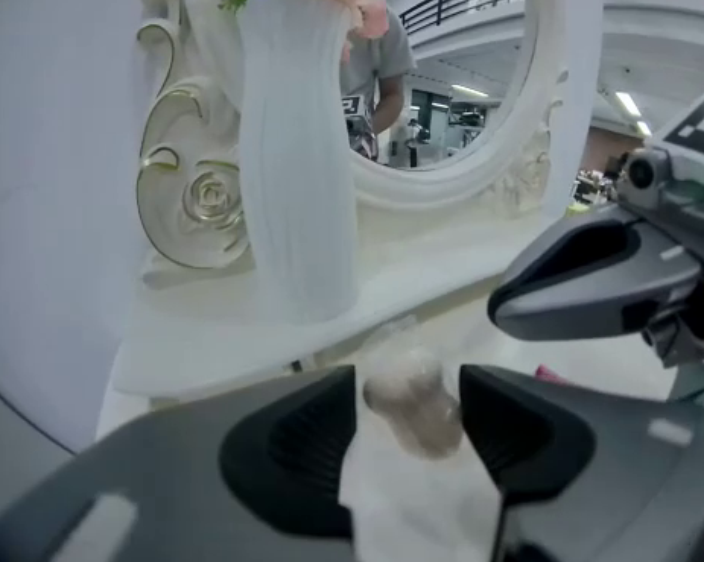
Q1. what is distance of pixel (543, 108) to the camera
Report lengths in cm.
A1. 24.5 cm

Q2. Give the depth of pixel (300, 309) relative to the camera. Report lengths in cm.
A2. 19.6 cm

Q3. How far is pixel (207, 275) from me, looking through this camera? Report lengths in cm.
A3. 25.6 cm

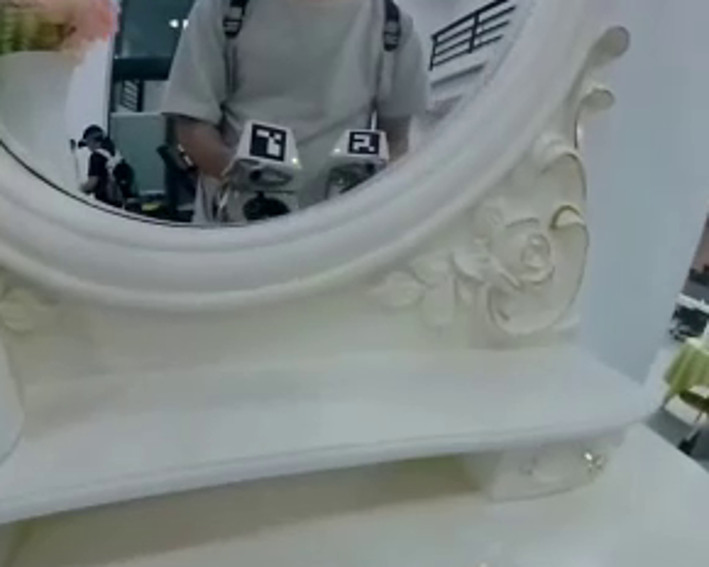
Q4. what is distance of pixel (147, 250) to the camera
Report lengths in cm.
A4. 24.2 cm

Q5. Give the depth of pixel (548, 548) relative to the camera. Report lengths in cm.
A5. 20.2 cm

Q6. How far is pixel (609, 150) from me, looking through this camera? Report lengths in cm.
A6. 32.6 cm

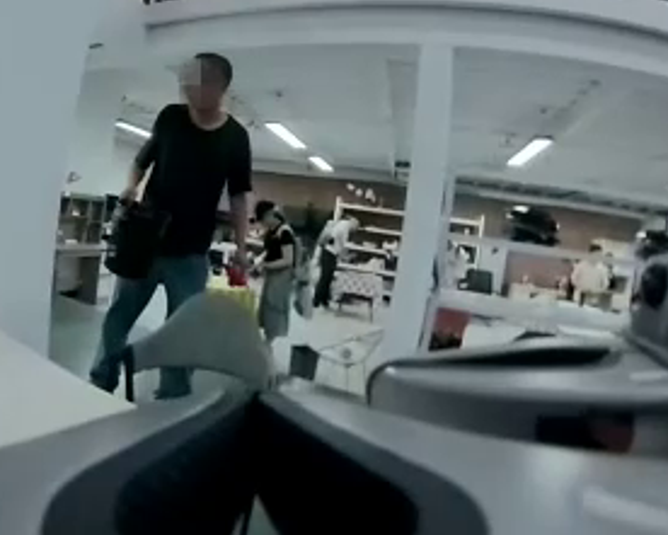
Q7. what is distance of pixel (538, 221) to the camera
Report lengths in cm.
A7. 264.6 cm

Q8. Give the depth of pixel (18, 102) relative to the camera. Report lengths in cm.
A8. 52.7 cm

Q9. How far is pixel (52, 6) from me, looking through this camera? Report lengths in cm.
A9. 52.9 cm

